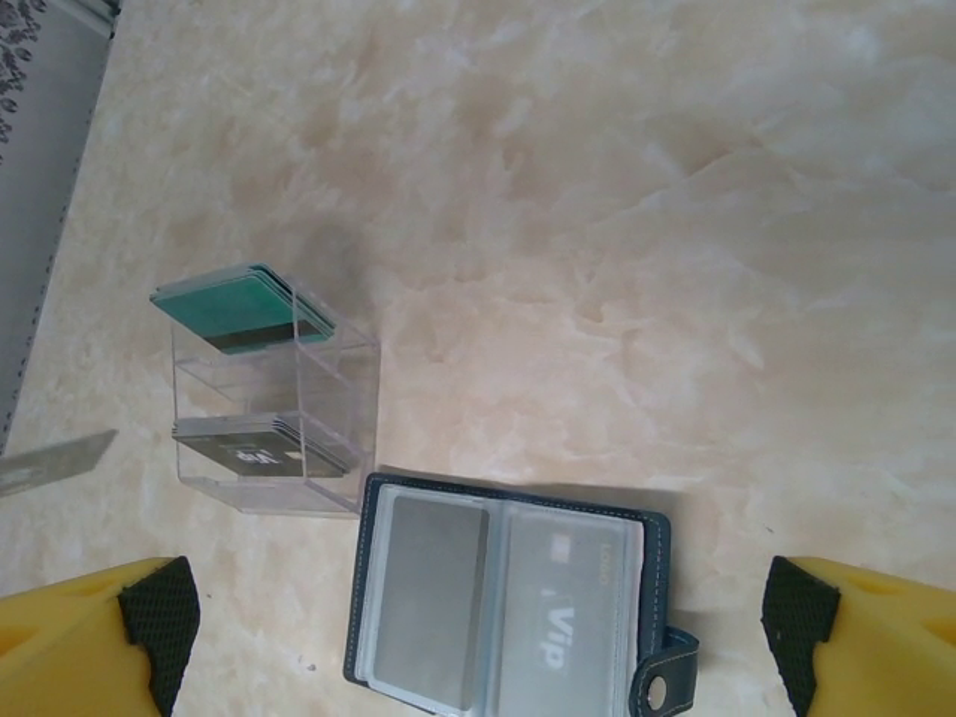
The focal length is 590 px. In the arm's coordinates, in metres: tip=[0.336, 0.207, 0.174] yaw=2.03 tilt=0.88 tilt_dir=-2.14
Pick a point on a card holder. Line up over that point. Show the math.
Card holder: at (502, 604)
Where the gripper would land: (701, 548)
Gap right in the image ≈ -0.081 m
Gap up in the image ≈ -0.024 m
Image right, in the arm's axes = (cos(yaw), sin(yaw)) = (cos(2.03), sin(2.03)) = (-0.443, 0.896)
Image up, in the arm's axes = (-sin(yaw), cos(yaw)) = (-0.896, -0.443)
Move = gap right * image right + gap up * image up = -0.081 * (-0.443, 0.896) + (-0.024) * (-0.896, -0.443) = (0.057, -0.062) m
Goal = tip + move = (0.336, 0.207) + (0.057, -0.062) = (0.393, 0.145) m
Length of the move = sqrt(0.057^2 + (-0.062)^2) = 0.084 m
Lined up already (within 0.02 m)? 0.084 >= 0.02, so no
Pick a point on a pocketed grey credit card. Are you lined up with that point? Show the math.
Pocketed grey credit card: at (562, 635)
Where the gripper would land: (701, 548)
Gap right in the image ≈ -0.054 m
Gap up in the image ≈ -0.034 m
Image right, in the arm's axes = (cos(yaw), sin(yaw)) = (cos(2.03), sin(2.03)) = (-0.443, 0.896)
Image up, in the arm's axes = (-sin(yaw), cos(yaw)) = (-0.896, -0.443)
Move = gap right * image right + gap up * image up = -0.054 * (-0.443, 0.896) + (-0.034) * (-0.896, -0.443) = (0.054, -0.033) m
Goal = tip + move = (0.336, 0.207) + (0.054, -0.033) = (0.390, 0.174) m
Length of the move = sqrt(0.054^2 + (-0.033)^2) = 0.063 m
Lined up (within 0.02 m)? 0.063 >= 0.02, so no
